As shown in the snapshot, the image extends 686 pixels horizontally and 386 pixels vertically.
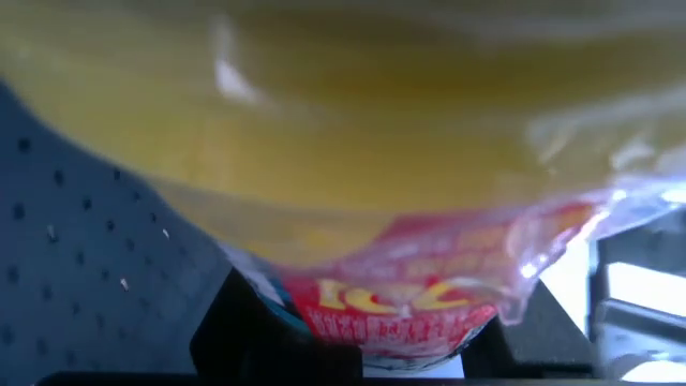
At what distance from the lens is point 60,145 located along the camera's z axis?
180 millimetres

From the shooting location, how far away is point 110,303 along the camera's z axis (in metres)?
0.243

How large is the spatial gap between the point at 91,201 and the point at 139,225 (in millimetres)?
43

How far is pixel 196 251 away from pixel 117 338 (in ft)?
0.289

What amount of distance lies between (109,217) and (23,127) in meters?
0.073

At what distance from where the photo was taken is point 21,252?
0.594 feet

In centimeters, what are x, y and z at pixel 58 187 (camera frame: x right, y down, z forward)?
(-15.5, -0.6, 18.9)

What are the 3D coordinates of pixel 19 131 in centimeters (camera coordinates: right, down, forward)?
(-15.6, -3.2, 16.7)

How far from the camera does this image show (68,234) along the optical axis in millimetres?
201

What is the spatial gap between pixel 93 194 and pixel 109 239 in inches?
1.38

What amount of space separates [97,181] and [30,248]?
0.048 meters

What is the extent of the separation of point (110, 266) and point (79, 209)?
5.0cm

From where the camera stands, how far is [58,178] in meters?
0.188

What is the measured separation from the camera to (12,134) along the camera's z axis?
0.540 feet

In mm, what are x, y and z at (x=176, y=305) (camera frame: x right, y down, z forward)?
(-147, 95, 307)

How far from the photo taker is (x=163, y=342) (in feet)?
0.990

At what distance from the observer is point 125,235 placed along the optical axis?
0.785 feet

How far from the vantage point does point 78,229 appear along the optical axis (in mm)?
206
